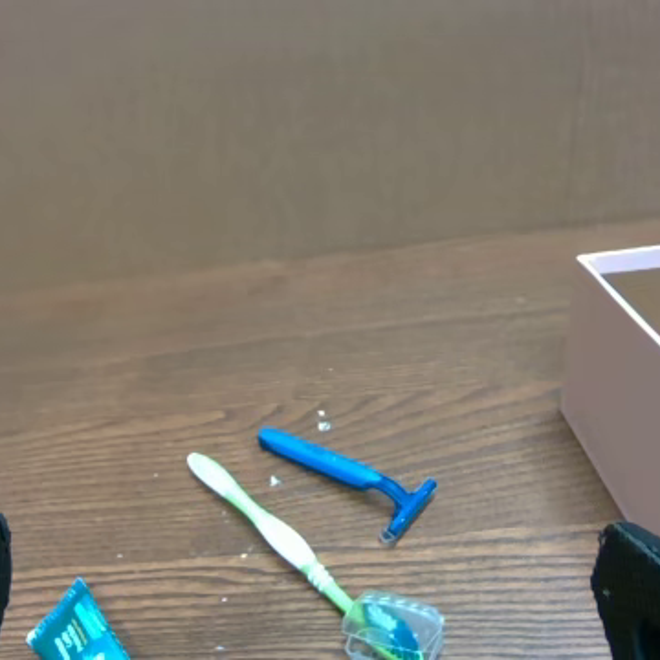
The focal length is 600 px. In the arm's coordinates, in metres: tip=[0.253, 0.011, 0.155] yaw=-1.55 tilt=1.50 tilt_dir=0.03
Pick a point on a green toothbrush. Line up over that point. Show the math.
Green toothbrush: pixel (283, 539)
Going straight down, the gripper lands: below the picture
Offset right in the picture ≈ -0.031 m
Offset up in the picture ≈ 0.139 m
Picture right, in the arm's axes = (cos(yaw), sin(yaw)) = (cos(-1.55), sin(-1.55)) = (0.021, -1.000)
Picture up, in the arm's axes = (-sin(yaw), cos(yaw)) = (1.000, 0.021)
Move = offset right · picture right + offset up · picture up = -0.031 · (0.021, -1.000) + 0.139 · (1.000, 0.021) = (0.138, 0.034) m
Target = tip + move = (0.253, 0.011) + (0.138, 0.034) = (0.391, 0.045) m
Distance to move = √(0.138² + 0.034²) = 0.142 m
Lined up before moving (within 0.02 m)? 0.142 ≥ 0.02, so no
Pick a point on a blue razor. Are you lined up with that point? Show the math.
Blue razor: pixel (292, 448)
Going straight down, the gripper lands: below the picture
Offset right in the picture ≈ -0.028 m
Offset up in the picture ≈ 0.203 m
Picture right, in the arm's axes = (cos(yaw), sin(yaw)) = (cos(-1.55), sin(-1.55)) = (0.021, -1.000)
Picture up, in the arm's axes = (-sin(yaw), cos(yaw)) = (1.000, 0.021)
Move = offset right · picture right + offset up · picture up = -0.028 · (0.021, -1.000) + 0.203 · (1.000, 0.021) = (0.202, 0.032) m
Target = tip + move = (0.253, 0.011) + (0.202, 0.032) = (0.455, 0.043) m
Distance to move = √(0.202² + 0.032²) = 0.205 m
Lined up (within 0.02 m)? 0.205 ≥ 0.02, so no
